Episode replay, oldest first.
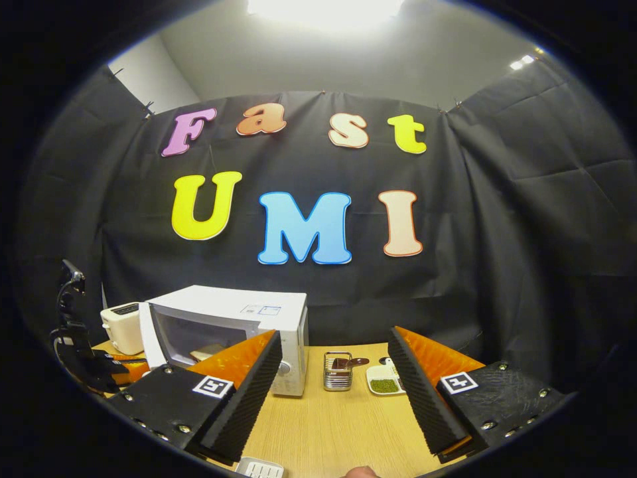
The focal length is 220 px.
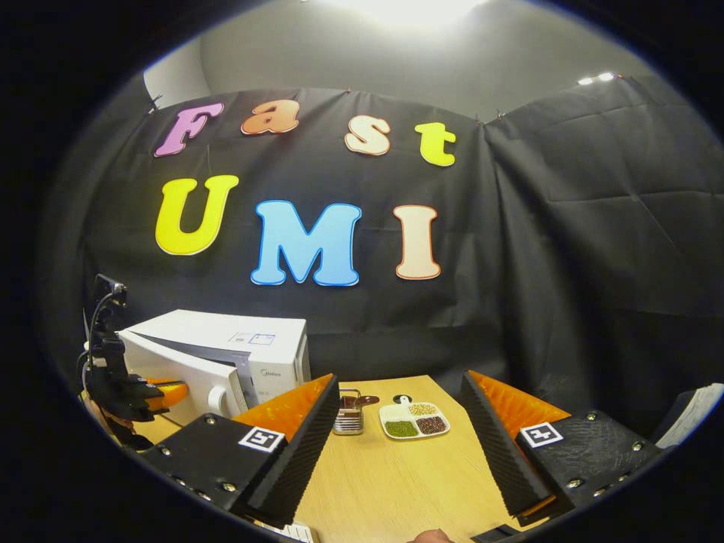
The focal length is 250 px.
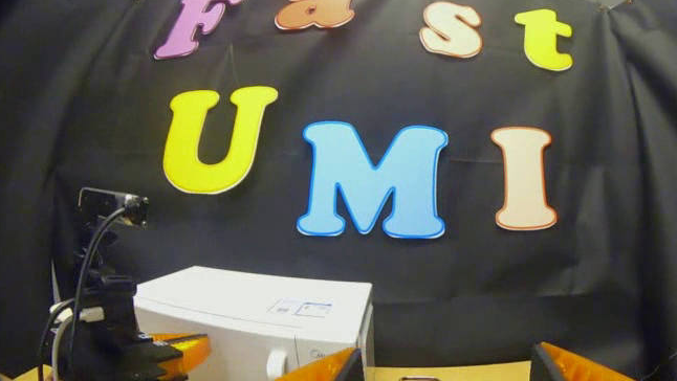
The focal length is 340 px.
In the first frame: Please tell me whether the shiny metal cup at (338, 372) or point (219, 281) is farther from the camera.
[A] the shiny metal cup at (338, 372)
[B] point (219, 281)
[B]
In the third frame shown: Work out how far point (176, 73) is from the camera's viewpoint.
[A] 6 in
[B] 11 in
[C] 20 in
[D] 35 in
[D]
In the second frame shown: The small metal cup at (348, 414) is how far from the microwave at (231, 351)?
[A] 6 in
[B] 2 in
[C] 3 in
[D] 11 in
[D]
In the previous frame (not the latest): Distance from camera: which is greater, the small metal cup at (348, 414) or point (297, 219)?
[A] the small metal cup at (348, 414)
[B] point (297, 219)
[B]
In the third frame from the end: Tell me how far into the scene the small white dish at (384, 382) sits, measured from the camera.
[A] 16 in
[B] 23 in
[A]
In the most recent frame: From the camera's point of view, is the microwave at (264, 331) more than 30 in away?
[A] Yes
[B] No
[B]
